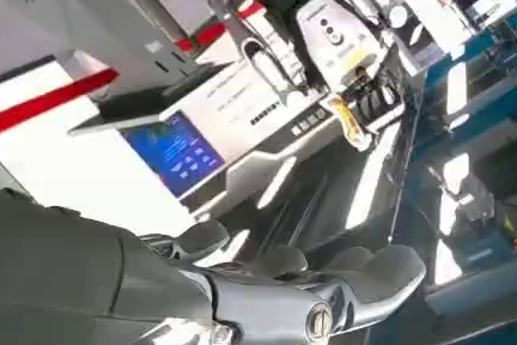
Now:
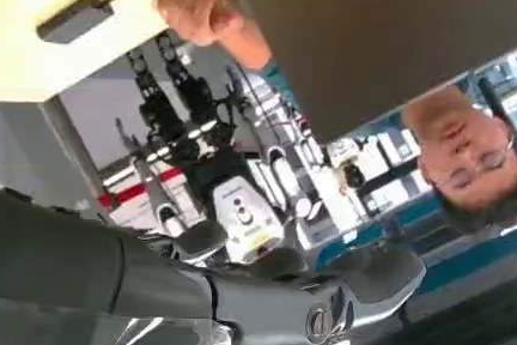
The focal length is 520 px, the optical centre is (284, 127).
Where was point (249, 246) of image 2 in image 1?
[345, 67]
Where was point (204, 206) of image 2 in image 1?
[289, 34]
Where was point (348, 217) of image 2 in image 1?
[453, 32]
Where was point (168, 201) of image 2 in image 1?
[251, 36]
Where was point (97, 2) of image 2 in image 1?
out of view
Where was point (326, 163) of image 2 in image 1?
out of view
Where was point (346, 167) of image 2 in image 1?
out of view
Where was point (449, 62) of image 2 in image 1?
out of view
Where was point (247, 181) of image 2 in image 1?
out of view
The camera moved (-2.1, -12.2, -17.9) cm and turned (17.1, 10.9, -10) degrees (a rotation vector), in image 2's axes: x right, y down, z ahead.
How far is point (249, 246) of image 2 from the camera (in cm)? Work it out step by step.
In image 1: (345, 67)
Lens distortion: small
With the camera's turn undone = (345, 67) rotated by (-17.1, -10.9, 10) degrees = (241, 226)
Shift in y = 226 - 246 = -20 px
Pixels from centre = 226 - 127 = 99 px
Depth = (focal length · move down - pixels from centre · move ahead) / shift = (520 · (-12.2) - 99 · (-17.9)) / (-20) = (-6344 - (-1772.1)) / (-20) = -4571.9 / (-20) = 228.6 cm
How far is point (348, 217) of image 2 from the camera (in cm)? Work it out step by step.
In image 1: (453, 32)
Lens distortion: small
With the camera's turn undone = (453, 32) rotated by (-17.1, -10.9, 10) degrees = (348, 210)
Shift in y = 210 - 217 = -7 px, too small to triangulate
Depth ≈ 561.5 cm
